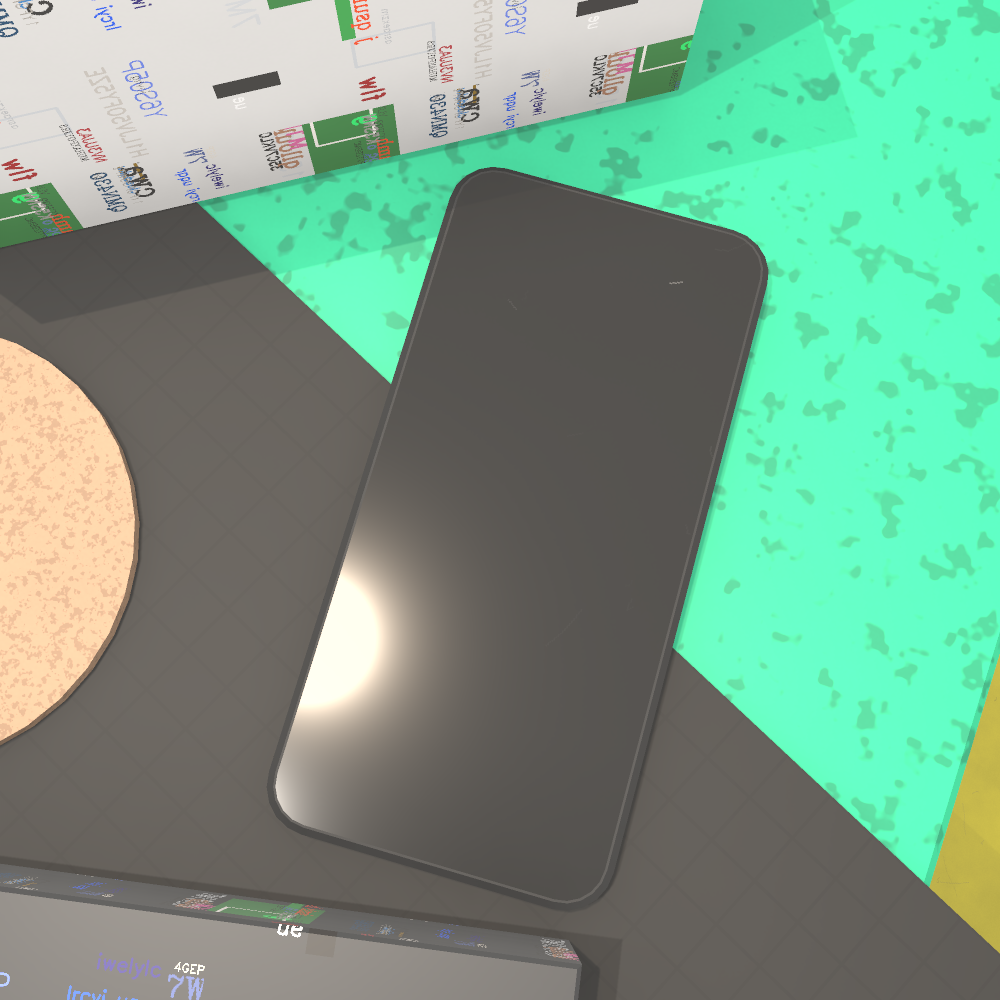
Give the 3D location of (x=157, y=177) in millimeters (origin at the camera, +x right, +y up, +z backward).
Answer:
(-73, 69, -294)

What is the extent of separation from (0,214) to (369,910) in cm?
16.4

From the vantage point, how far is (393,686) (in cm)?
28.1

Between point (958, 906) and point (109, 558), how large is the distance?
3.233 ft

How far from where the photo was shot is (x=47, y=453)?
11.60 inches

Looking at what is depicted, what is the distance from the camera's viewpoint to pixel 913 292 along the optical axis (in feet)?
1.021

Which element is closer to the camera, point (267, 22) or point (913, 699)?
point (267, 22)

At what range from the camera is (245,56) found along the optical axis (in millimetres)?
258

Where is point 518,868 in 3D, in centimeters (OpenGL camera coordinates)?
(0.4, -7.3, -27.4)

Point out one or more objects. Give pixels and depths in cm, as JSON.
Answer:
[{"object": "phone", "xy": [522, 541], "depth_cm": 28.8}]

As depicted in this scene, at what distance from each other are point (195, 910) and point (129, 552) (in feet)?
0.264

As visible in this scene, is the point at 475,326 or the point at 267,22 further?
the point at 475,326

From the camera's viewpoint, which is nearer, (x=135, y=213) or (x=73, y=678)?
(x=73, y=678)

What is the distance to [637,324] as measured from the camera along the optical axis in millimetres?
297

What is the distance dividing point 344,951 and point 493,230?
0.152 meters

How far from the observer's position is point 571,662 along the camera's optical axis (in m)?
0.283

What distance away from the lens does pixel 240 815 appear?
28.4 centimetres

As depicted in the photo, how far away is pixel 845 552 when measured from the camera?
0.981 feet
